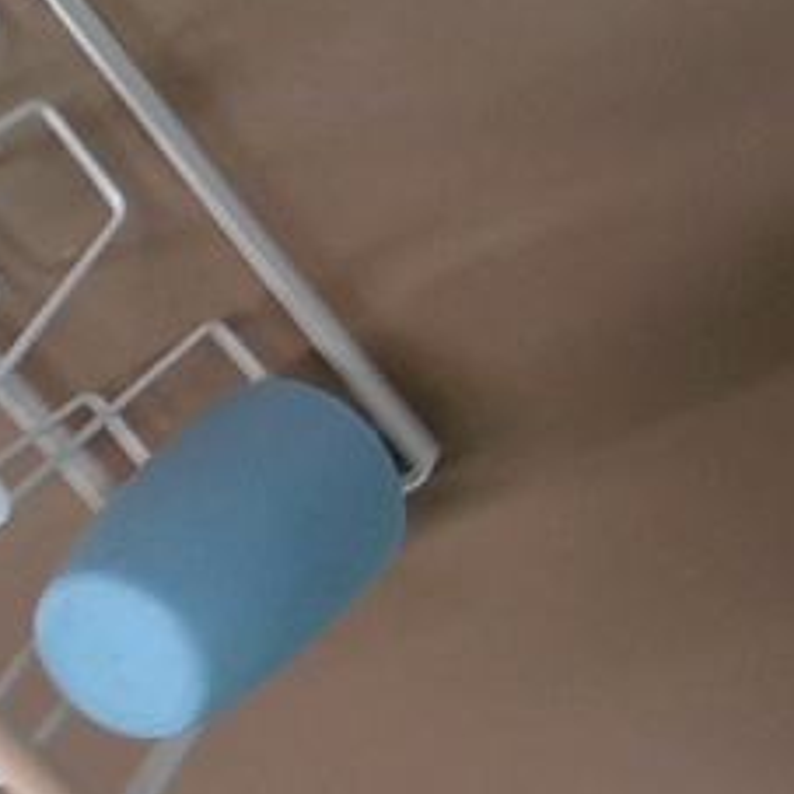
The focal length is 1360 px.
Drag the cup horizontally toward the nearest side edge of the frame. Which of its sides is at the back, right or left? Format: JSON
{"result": "right"}
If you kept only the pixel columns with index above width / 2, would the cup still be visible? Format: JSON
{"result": "no"}
